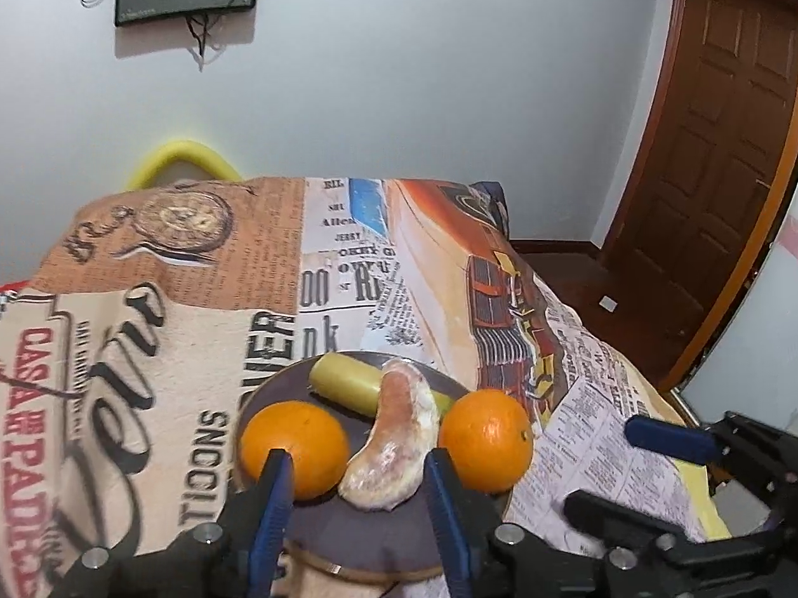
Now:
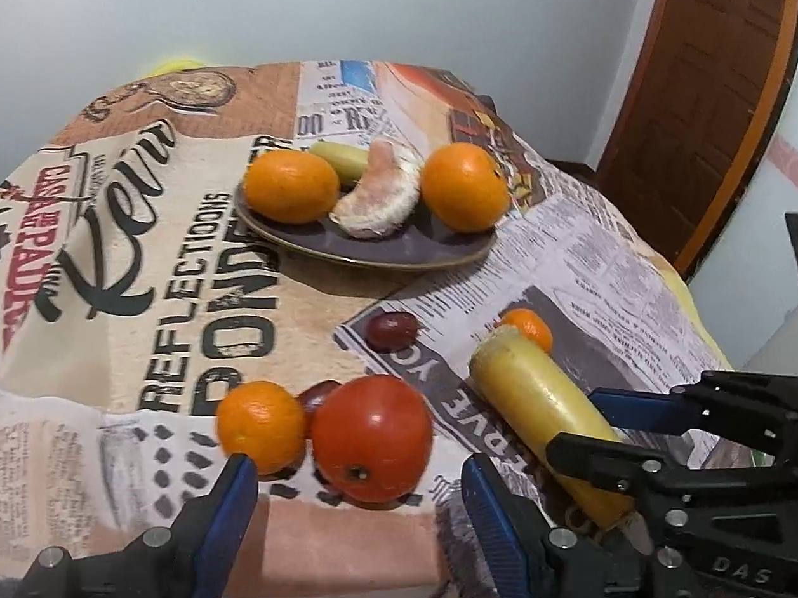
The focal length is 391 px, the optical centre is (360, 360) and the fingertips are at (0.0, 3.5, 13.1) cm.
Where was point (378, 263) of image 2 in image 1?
[389, 569]
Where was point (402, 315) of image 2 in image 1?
out of view
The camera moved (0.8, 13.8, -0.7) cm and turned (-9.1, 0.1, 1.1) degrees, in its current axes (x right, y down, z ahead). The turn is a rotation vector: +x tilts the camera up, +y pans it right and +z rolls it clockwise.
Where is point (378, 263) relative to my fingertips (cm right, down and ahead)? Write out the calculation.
Match in image 1: (389, 569)
Lens distortion: too large to triangulate
Estimated depth ≈ 21.0 cm
Right of the camera = (x − centre x) × depth / focal length = (378 − 360) × 21.0 / 391 = 1.0 cm
Down from the camera = (y − centre y) × depth / focal length = (263 − 360) × 21.0 / 391 = -5.2 cm
From the fingertips = (right, down, depth) − fingertips = (1.0, -5.2, 21.0) − (0.0, 3.5, 13.1) = (1.0, -8.7, 7.9) cm
Between the fingers? no
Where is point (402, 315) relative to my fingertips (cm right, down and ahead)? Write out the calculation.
Match in image 1: out of view, so can't triangulate
Estimated depth ≈ 20.5 cm
Right of the camera = (x − centre x) × depth / focal length = (402 − 360) × 20.5 / 391 = 2.2 cm
Down from the camera = (y − centre y) × depth / focal length = (315 − 360) × 20.5 / 391 = -2.4 cm
From the fingertips = (right, down, depth) − fingertips = (2.2, -2.4, 20.5) − (0.0, 3.5, 13.1) = (2.2, -5.9, 7.4) cm
Between the fingers? no
